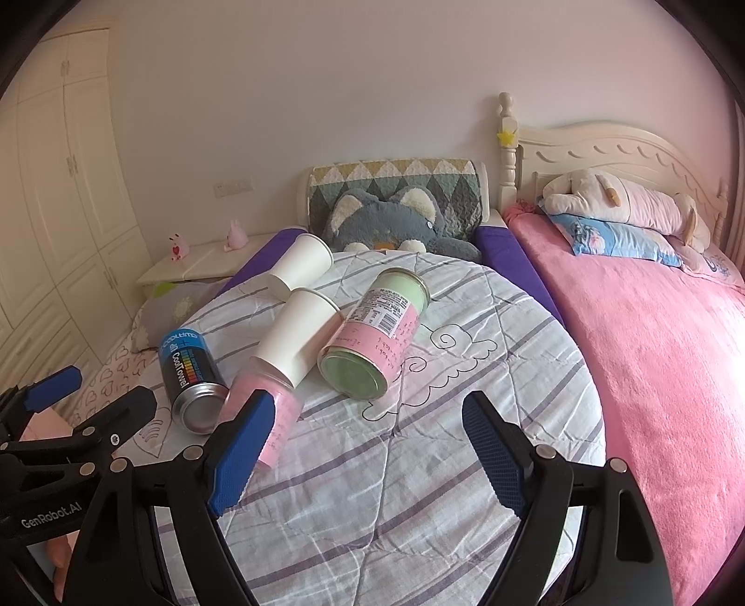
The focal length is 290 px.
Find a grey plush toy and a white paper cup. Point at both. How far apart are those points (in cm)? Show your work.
Grey plush toy: at (409, 222), depth ≈ 90.1 cm
White paper cup: at (308, 257), depth ≈ 39.8 cm
Gap in the image plane ≈ 32.3 cm
Depth gap = 90.1 - 39.8 = 50.3 cm
Total distance = √(gap in the image plane² + depth gap²) = √(32.3² + 50.3²) = 59.8 cm
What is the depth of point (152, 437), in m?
0.225
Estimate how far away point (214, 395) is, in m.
0.221
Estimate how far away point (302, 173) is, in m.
1.171
